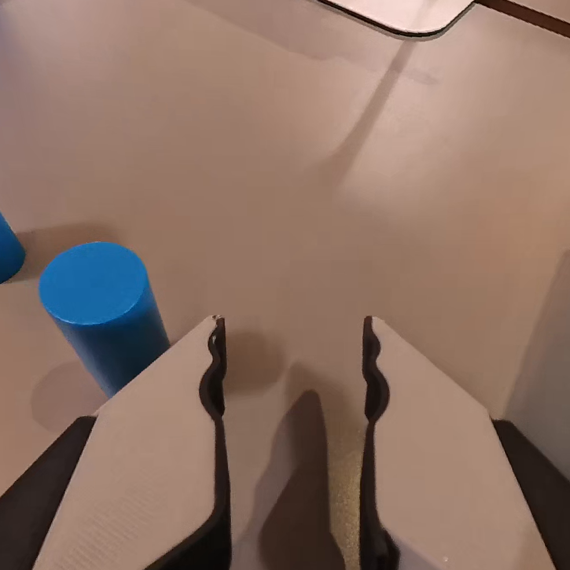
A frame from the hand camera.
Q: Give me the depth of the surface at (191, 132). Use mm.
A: 274 mm.
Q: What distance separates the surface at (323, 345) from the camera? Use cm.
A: The camera is 19.4 cm from the surface at (323, 345).
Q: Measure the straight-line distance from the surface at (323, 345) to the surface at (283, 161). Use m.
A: Roughly 0.114 m in a straight line.
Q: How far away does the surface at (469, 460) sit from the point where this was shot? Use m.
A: Approximately 0.078 m.
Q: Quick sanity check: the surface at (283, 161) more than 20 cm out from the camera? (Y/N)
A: Y
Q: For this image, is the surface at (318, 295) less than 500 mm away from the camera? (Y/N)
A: Y
